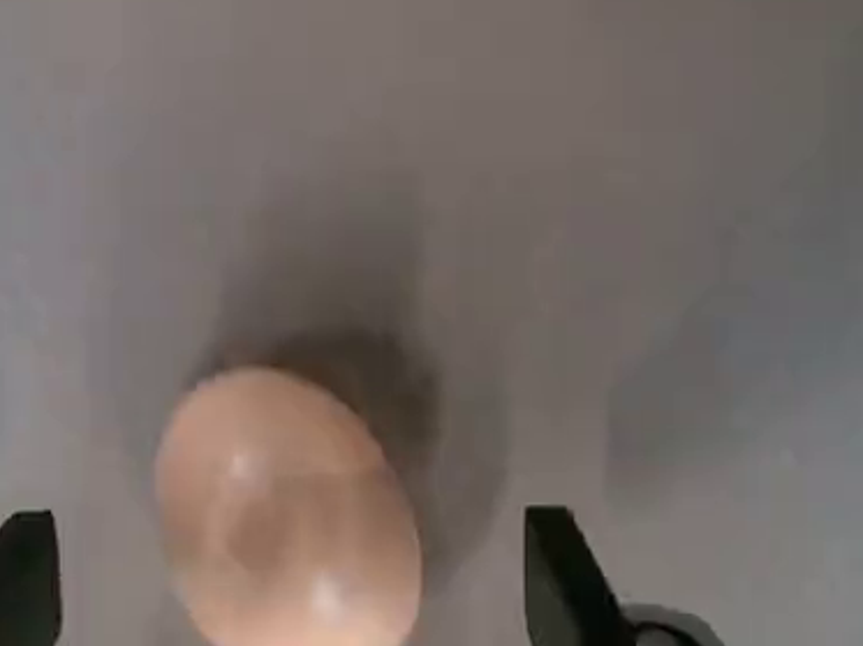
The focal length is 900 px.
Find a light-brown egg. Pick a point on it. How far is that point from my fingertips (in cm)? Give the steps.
Where the fingertips would meet: at (298, 524), depth ≈ 15.6 cm
Light-brown egg: at (290, 529), depth ≈ 15.0 cm
Forward = object depth - fingertip depth = 15.0 - 15.6 = -0.6 cm
Right of the fingertips ≈ -0.1 cm
Down from the fingertips ≈ -0.1 cm
Distance = √(forward² + right² + down²) = √((-0.6)² + (-0.1)² + (-0.1)²) = 0.6 cm
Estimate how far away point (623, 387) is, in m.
0.174
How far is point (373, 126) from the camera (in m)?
0.171
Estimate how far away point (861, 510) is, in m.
0.174
